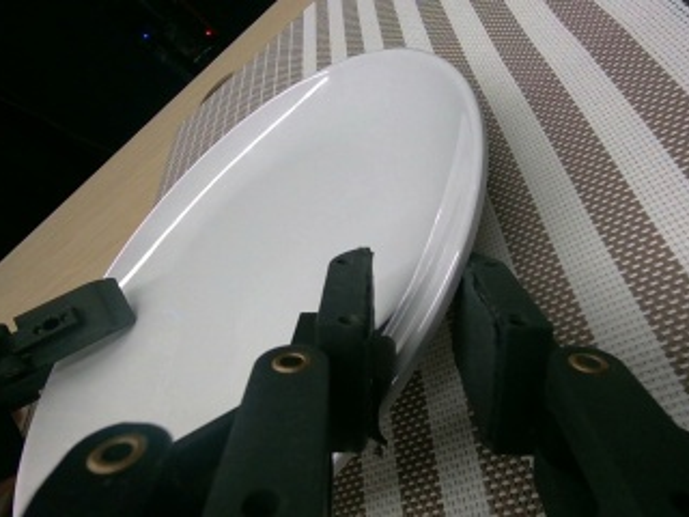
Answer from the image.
What is the depth value of the spot at (431,203)? Measure in cm.
13.2
From the camera, how far is the spot at (313,388)? Measure in cm.
6.5
Camera-to-spot at (552,244) range? Measure in cm.
12.6
how far between the spot at (313,388) and the spot at (668,100)
Measure in cm.
12.7
Give an estimate of the distance between the spot at (552,244) and the spot at (313,117). Measure in cm.
13.1
